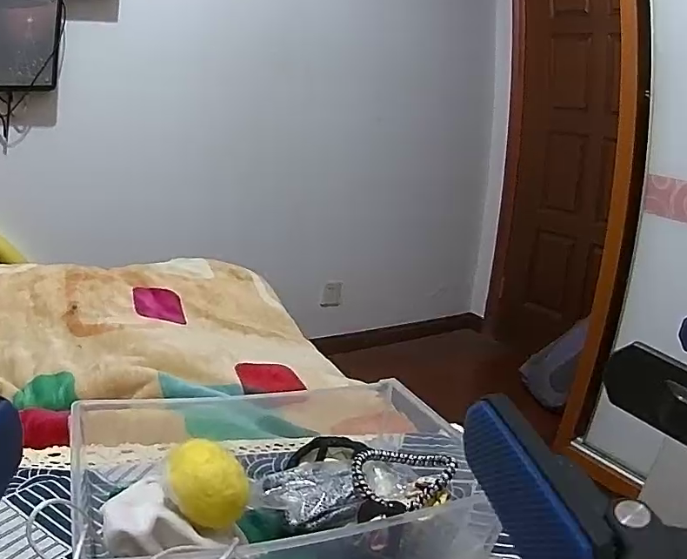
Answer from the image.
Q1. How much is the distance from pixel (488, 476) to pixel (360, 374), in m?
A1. 1.92 m

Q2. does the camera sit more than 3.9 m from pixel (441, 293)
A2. no

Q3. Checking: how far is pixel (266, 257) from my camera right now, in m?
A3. 1.86 m

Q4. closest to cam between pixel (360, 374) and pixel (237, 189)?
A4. pixel (237, 189)

